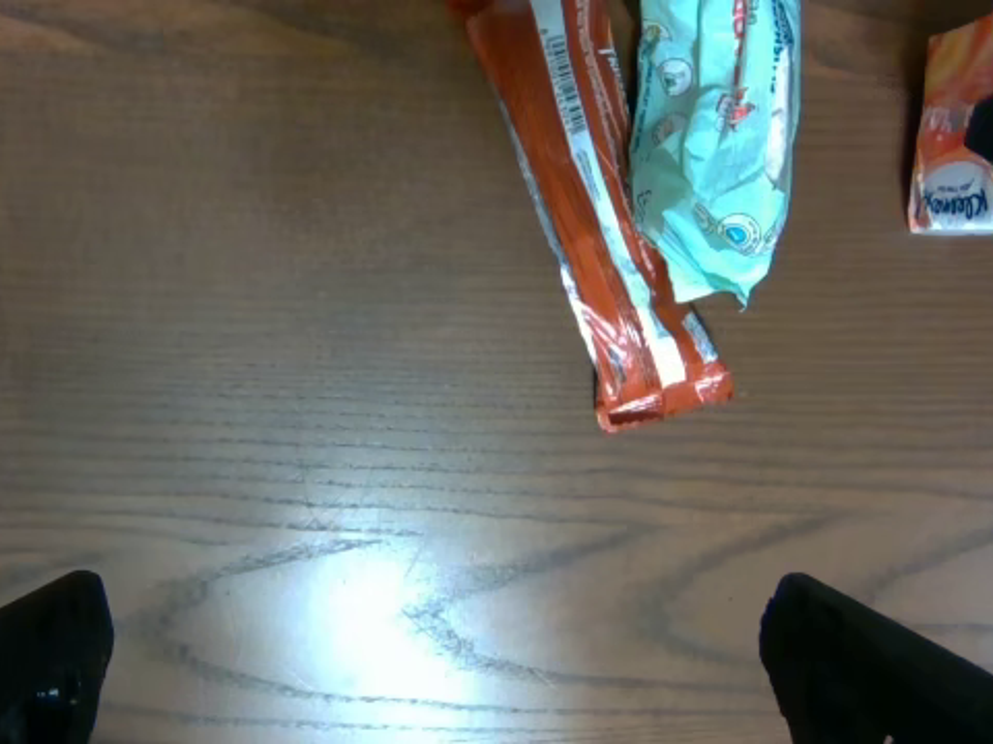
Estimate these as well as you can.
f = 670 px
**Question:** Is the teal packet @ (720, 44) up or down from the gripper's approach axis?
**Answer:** Up

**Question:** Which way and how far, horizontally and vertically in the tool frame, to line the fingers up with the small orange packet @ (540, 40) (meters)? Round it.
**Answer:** 0.03 m right, then 0.07 m up

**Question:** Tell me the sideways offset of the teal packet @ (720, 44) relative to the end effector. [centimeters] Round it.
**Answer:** 9 cm right

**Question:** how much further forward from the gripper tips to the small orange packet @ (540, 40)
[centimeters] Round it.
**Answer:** Approx. 17 cm

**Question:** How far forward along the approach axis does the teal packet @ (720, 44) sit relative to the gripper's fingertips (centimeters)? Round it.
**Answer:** Approx. 16 cm

